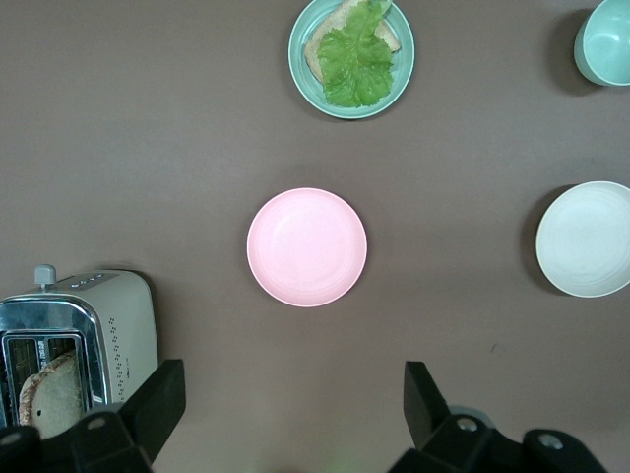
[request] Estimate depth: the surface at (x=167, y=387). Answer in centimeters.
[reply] 13.5cm
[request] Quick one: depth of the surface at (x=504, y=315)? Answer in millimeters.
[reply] 678mm
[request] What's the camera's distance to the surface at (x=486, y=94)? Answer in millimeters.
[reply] 631mm
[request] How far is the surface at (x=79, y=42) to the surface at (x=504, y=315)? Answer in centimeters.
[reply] 85.5cm
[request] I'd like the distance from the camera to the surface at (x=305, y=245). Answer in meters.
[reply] 0.656m
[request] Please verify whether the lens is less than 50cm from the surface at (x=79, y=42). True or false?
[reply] false
